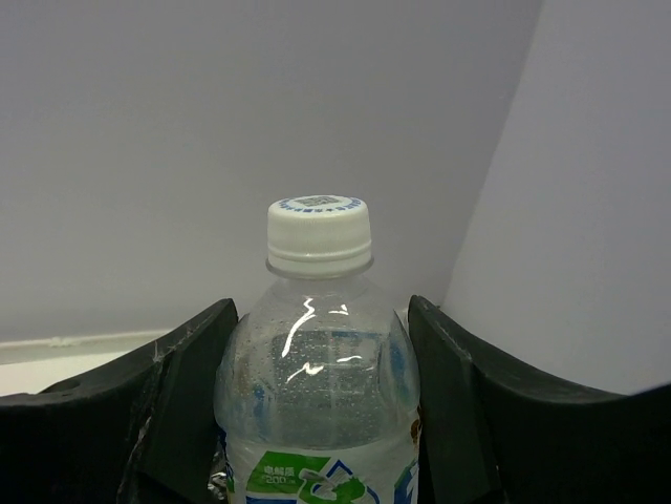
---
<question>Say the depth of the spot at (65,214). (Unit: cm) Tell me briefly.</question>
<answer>44.8 cm or so.</answer>
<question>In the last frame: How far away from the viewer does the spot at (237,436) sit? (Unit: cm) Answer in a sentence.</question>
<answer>It's about 10.7 cm away.</answer>
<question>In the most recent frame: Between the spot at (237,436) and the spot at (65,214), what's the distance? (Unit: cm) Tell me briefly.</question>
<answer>Estimated: 44.5 cm.</answer>
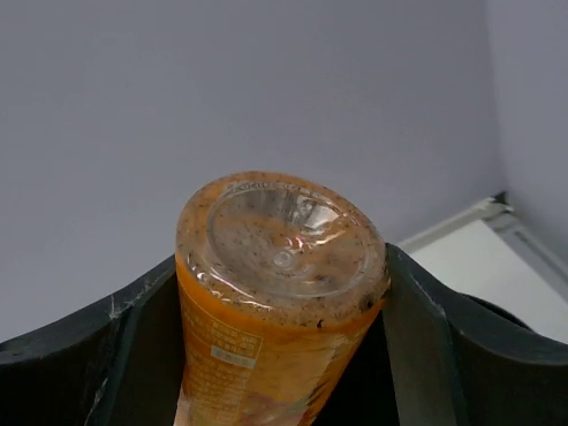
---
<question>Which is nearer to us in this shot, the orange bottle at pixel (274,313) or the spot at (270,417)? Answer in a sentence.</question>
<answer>It looks like the orange bottle at pixel (274,313) is nearer.</answer>
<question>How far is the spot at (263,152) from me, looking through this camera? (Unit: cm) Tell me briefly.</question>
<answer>Around 57.3 cm.</answer>
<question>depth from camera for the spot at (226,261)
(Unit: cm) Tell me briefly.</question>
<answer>Approximately 10.9 cm.</answer>
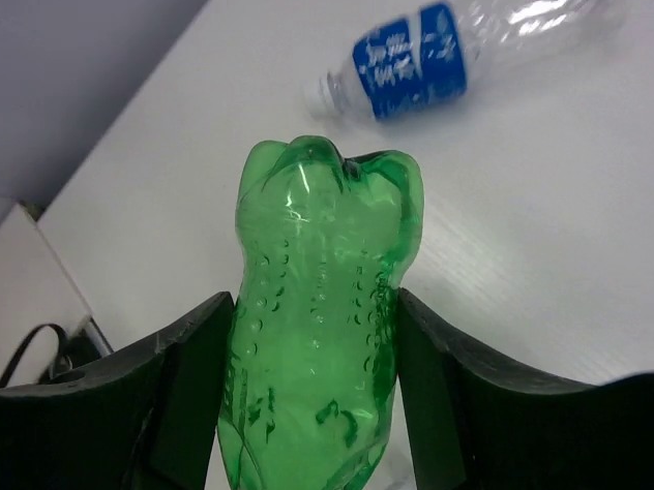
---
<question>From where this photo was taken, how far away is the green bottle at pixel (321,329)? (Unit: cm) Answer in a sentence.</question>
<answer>It's about 10.7 cm away.</answer>
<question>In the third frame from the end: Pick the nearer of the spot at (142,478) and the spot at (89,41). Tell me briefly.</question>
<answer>the spot at (142,478)</answer>
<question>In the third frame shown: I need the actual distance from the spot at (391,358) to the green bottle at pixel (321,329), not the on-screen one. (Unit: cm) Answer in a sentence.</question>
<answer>It comes to 2.5 cm.</answer>
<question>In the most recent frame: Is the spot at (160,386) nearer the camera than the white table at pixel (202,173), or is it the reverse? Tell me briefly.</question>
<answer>Looks like the spot at (160,386).</answer>
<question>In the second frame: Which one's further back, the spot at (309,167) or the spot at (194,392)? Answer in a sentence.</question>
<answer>The spot at (309,167) is the farther one.</answer>
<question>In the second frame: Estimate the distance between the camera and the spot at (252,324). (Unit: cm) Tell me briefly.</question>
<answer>10.1 cm, roughly.</answer>
